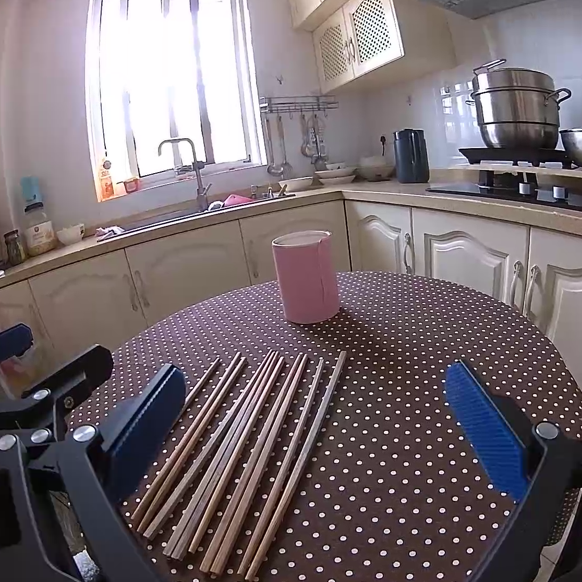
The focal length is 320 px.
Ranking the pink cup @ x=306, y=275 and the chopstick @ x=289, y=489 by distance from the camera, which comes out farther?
the pink cup

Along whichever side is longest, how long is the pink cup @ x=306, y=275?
It comes to about 135 mm.

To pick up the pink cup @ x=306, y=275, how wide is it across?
Something like 78 mm.

